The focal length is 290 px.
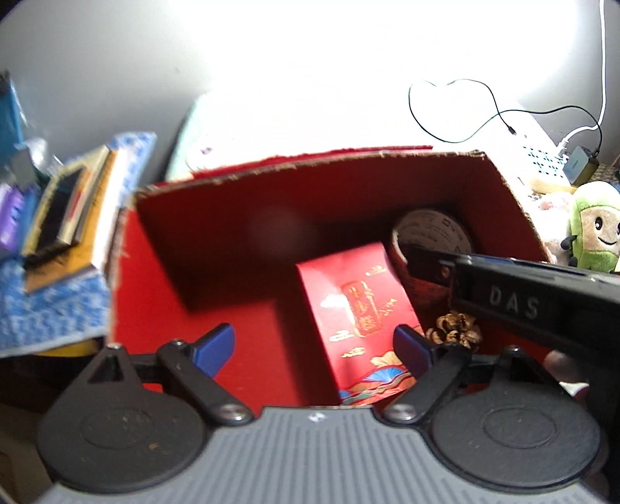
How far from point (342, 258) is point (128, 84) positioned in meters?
0.536

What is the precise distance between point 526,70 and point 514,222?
2.092 feet

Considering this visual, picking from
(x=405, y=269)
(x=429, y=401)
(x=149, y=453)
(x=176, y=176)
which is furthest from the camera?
(x=176, y=176)

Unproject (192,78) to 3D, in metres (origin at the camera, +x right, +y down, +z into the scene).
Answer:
(-0.239, -0.338, 0.431)

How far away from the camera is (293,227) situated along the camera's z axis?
0.239 metres

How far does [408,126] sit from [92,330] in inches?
21.10

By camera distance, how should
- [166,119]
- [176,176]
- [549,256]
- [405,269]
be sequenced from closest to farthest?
[549,256] → [405,269] → [176,176] → [166,119]

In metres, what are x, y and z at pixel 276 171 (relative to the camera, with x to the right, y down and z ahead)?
(-0.029, -0.057, 0.186)

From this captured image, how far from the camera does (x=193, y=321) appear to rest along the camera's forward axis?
0.250m

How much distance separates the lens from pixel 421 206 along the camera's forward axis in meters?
0.254

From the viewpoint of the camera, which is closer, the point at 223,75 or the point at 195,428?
the point at 195,428

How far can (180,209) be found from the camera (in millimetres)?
190

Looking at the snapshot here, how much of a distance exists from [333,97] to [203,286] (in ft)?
1.279

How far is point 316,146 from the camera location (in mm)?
386

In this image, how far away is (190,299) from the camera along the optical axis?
0.256 meters

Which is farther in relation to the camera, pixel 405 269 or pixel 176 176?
pixel 176 176

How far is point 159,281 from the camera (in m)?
0.204

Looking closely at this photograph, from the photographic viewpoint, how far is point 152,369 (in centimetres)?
8.6

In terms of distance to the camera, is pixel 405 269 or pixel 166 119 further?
pixel 166 119

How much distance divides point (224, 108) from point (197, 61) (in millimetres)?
119

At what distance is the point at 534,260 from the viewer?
16.6 cm

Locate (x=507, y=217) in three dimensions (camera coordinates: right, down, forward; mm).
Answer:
(148, -31, 191)

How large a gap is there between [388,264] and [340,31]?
44.9 cm
